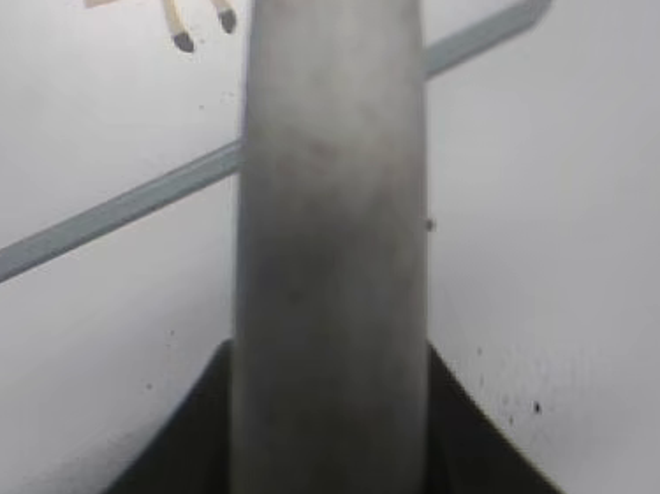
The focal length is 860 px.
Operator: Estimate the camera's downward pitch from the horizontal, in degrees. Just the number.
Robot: 81
